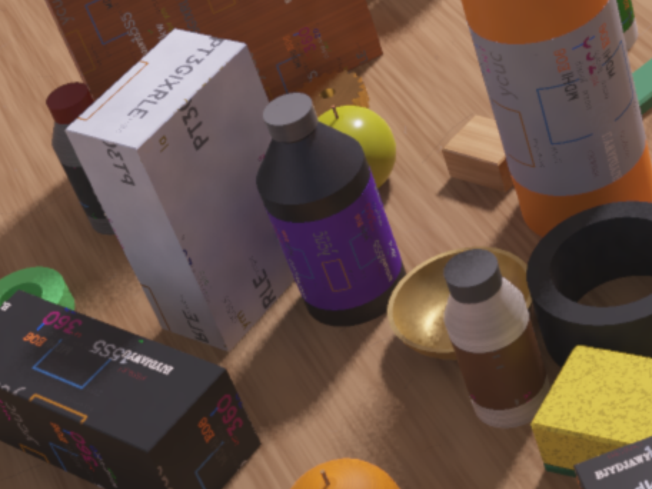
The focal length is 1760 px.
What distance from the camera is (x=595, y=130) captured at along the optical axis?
1.045 metres

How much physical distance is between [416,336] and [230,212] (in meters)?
0.138

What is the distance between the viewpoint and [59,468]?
108.3 cm

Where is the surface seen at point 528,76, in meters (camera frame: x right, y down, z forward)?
(0.117, -0.097, 1.019)

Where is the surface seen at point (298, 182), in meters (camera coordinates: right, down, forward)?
(-0.016, -0.037, 1.040)

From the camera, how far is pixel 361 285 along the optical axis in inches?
42.66

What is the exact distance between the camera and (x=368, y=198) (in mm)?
1061

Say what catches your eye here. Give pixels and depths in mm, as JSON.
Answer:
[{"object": "box", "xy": [189, 185], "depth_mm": 1056}, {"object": "block", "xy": [479, 155], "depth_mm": 1154}]

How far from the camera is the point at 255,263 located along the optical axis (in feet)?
3.668

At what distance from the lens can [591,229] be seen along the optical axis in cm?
103.8

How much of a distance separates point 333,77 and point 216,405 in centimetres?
35.8

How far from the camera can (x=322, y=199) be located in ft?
3.409

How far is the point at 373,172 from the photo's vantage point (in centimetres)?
116.8

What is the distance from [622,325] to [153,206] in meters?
0.285
